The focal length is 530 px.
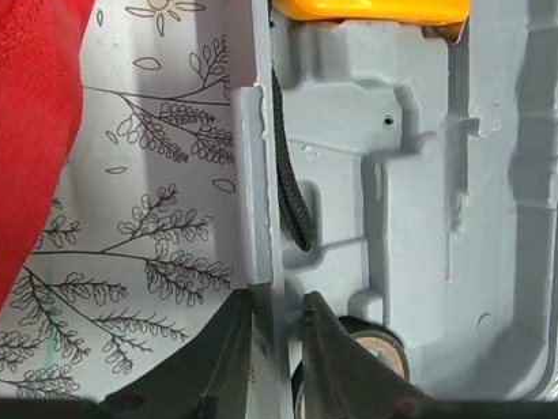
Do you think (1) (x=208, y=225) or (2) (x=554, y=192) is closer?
(1) (x=208, y=225)

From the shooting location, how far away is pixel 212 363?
0.09 m

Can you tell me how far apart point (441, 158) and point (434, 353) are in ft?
0.24

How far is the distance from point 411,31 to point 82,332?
0.12 meters

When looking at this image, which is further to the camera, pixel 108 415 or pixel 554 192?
pixel 554 192

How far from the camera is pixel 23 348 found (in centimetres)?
12.7

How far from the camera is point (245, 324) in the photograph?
11.8cm

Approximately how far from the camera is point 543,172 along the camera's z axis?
180 mm

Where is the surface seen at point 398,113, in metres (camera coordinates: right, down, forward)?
(0.034, -0.028, 0.154)

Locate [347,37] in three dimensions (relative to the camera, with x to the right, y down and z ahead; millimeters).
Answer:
(17, -43, 133)

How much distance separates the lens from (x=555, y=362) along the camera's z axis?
0.19m

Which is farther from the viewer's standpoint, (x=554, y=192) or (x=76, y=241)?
(x=554, y=192)

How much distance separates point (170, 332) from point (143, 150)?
0.05 metres

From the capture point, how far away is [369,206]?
154mm

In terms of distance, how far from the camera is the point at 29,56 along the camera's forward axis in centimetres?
10.1

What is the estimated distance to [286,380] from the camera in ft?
0.46

